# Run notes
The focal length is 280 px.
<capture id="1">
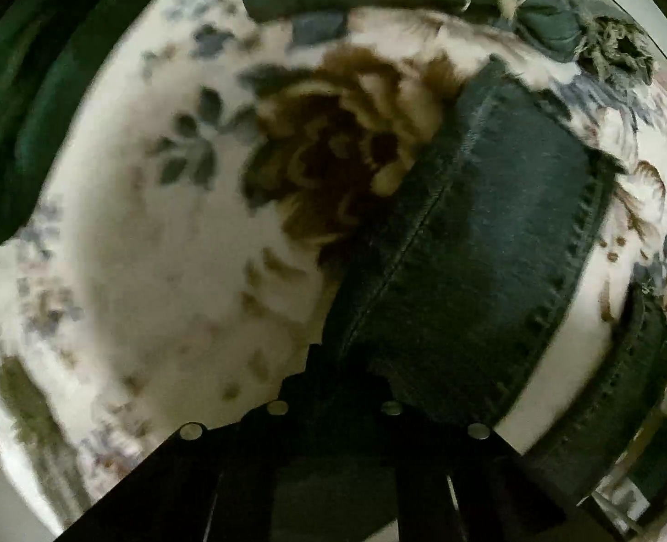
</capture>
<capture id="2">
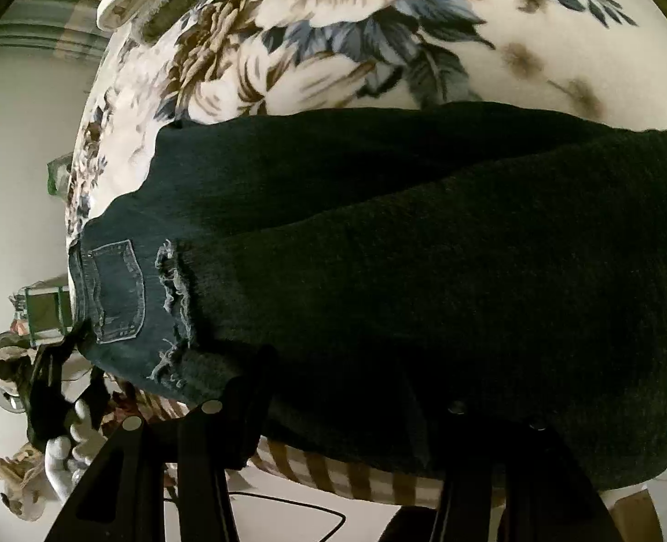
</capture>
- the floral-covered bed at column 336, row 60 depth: 5.5 inches
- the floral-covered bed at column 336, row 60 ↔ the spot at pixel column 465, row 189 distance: 4.6 inches
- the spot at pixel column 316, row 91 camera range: 5.8 inches
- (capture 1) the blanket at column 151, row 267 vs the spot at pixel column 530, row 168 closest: the spot at pixel column 530, row 168
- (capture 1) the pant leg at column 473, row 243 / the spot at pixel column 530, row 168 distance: 1.9 inches
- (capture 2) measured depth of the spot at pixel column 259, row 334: 5.6 inches
